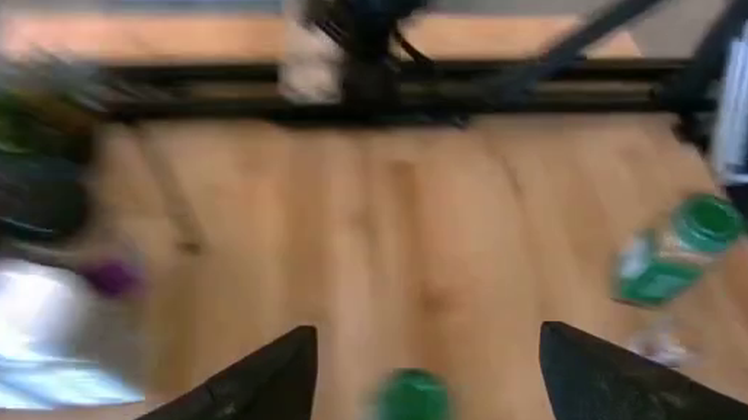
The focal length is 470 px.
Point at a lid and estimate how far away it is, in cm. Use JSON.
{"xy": [708, 220], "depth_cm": 32.4}
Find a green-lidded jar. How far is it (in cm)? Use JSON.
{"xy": [665, 257], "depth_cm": 35.0}
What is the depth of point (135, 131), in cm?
46.3
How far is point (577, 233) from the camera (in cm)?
44.2
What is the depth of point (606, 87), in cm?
53.9
